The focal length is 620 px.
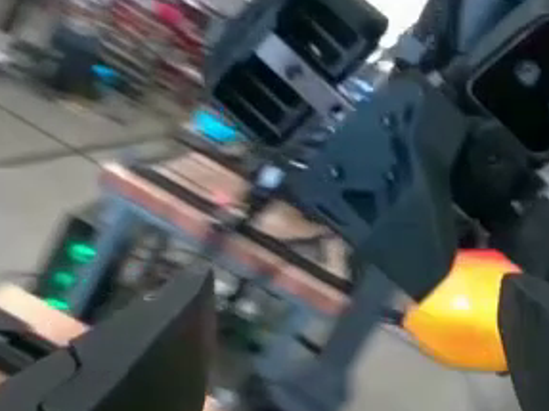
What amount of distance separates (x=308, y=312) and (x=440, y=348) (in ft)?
5.158

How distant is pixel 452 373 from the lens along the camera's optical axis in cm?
460.3

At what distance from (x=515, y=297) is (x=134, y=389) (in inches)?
2.41

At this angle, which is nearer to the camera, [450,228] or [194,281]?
[194,281]

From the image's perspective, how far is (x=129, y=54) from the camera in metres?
5.286

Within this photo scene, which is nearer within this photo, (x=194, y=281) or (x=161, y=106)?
(x=194, y=281)

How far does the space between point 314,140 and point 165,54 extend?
17.402 feet

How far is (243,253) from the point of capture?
1702 mm

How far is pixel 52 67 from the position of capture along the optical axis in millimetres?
5270

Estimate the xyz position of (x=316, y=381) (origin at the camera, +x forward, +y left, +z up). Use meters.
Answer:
(0.661, -0.045, -0.188)

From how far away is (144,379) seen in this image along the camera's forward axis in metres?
0.073

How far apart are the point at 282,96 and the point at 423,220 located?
8.2 centimetres

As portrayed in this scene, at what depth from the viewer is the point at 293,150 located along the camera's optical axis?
234 millimetres

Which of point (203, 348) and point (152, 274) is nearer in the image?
point (203, 348)

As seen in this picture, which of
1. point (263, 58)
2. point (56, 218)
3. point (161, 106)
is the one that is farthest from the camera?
point (161, 106)

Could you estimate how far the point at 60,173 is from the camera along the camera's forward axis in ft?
13.763

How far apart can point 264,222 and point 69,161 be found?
2.992 m

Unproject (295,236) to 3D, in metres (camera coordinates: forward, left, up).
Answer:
(1.971, -0.068, -0.097)

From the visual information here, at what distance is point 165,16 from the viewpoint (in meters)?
5.201

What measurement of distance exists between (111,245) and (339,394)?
3.970 ft

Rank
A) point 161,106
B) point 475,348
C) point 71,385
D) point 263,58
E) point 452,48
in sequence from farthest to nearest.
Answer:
point 161,106 > point 452,48 > point 263,58 > point 475,348 > point 71,385

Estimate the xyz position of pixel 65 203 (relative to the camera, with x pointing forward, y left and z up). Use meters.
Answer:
(3.763, 1.247, 0.012)

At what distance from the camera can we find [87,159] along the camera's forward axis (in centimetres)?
471.9
